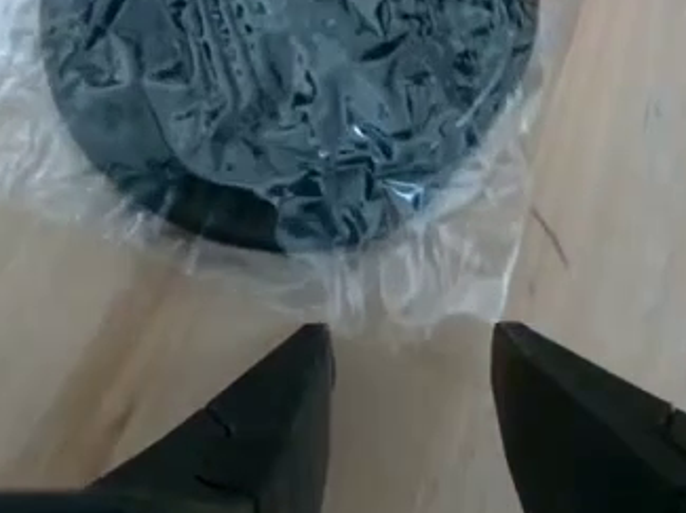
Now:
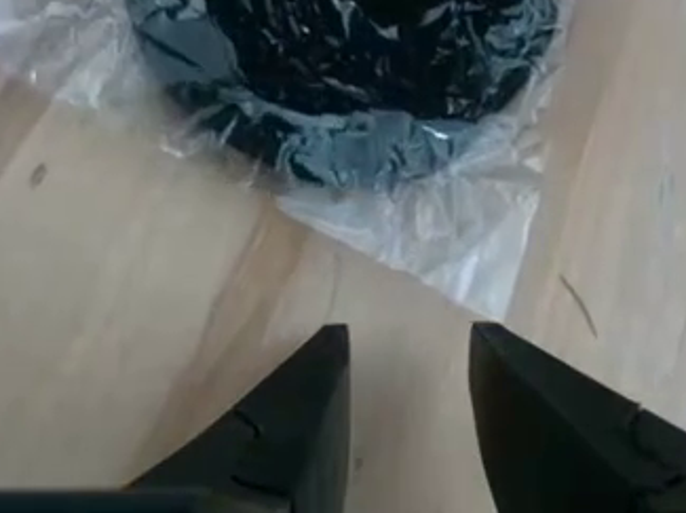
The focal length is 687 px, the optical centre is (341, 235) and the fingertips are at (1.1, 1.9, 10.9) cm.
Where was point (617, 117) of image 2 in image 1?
[598, 38]
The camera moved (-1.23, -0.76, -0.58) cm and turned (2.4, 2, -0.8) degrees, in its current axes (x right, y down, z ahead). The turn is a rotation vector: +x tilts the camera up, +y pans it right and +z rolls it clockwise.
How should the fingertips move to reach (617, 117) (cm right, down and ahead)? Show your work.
In image 1: (598, 38)
Lens distortion: small
Corrected for the turn = (598, 38) rotated by (-2.4, -2, 0.8) degrees = (571, 74)
Shift in x = 571 - 617 = -46 px
Pixels from centre = 571 - 341 = 230 px
Depth = (focal length * move right - pixels from centre * move ahead) / shift = (687 * (-1.23) - 230 * (-0.58)) / (-46) = (-845.01 - (-133.4)) / (-46) = -711.61 / (-46) = 15.5 cm
Right of the camera = (x - centre x) * depth / focal length = (617 - 341) * 15.5 / 687 = 6.2 cm
Down from the camera = (y - centre y) * depth / focal length = (117 - 235) * 15.5 / 687 = -2.7 cm
From the fingertips = (right, down, depth) - fingertips = (6.2, -2.7, 15.5) - (1.1, 1.9, 10.9) = (5.1, -4.6, 4.6) cm
Would closing now pinch that exact spot? no
